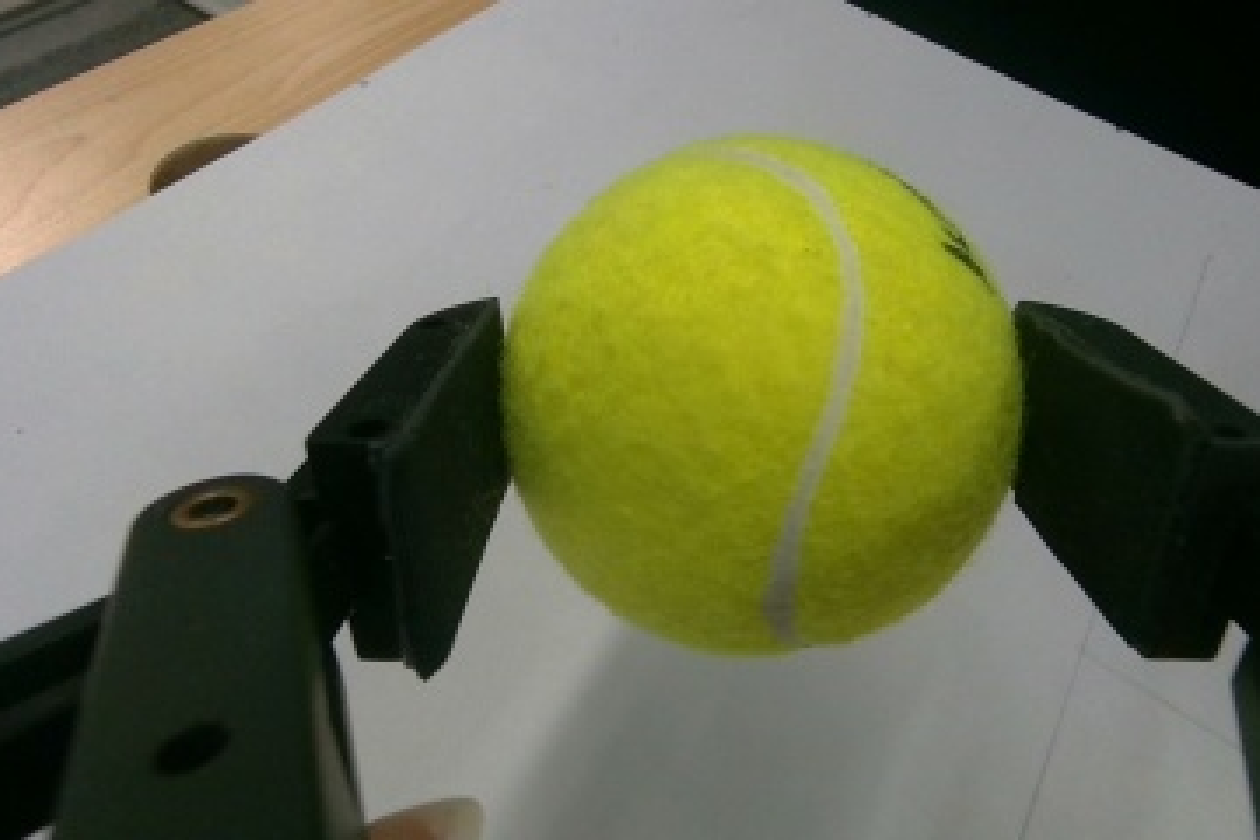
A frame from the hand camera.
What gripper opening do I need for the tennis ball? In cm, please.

around 5.5 cm

